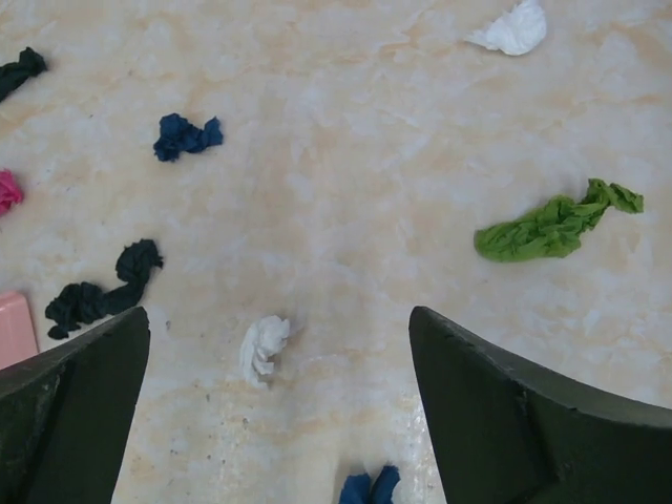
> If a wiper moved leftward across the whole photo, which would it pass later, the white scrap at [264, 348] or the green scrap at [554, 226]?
the white scrap
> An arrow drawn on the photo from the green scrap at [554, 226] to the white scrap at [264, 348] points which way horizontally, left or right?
left
